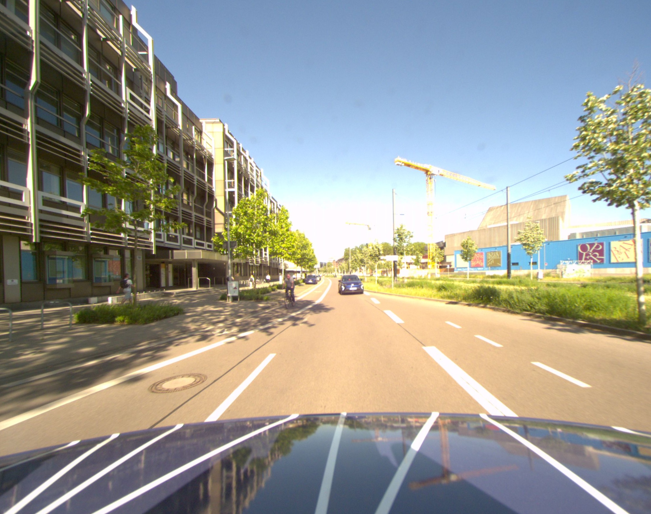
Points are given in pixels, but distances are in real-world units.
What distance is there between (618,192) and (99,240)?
858 inches

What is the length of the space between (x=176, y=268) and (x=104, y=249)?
13.6 meters

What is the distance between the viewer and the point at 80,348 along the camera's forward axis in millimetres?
7256

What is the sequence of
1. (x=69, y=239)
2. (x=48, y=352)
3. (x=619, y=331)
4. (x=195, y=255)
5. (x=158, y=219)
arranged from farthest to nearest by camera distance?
(x=195, y=255), (x=69, y=239), (x=158, y=219), (x=48, y=352), (x=619, y=331)

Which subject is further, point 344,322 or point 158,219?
point 158,219

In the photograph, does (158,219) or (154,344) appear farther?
(158,219)

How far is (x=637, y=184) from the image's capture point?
6152 millimetres

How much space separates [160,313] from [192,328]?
2315 millimetres

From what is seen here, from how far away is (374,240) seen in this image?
1394 inches

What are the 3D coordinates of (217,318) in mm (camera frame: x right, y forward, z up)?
(-4451, 11536, -2588)

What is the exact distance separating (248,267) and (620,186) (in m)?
41.4

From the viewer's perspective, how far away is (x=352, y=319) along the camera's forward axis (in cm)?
1003

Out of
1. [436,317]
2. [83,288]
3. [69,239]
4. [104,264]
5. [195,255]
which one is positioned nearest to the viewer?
[436,317]

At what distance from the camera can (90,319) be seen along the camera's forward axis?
33.1 feet

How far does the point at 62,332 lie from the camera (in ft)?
30.1

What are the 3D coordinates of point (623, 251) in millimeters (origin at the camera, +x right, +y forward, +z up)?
(59193, 50063, 1142)

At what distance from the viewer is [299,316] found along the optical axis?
1166 cm

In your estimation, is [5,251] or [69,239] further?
[69,239]

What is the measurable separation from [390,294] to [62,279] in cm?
1918

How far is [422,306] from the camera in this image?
43.1 feet

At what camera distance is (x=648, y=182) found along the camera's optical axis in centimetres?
578

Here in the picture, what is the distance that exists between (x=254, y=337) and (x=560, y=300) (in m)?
9.48

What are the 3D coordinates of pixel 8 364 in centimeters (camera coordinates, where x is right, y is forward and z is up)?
(-653, 597, -226)
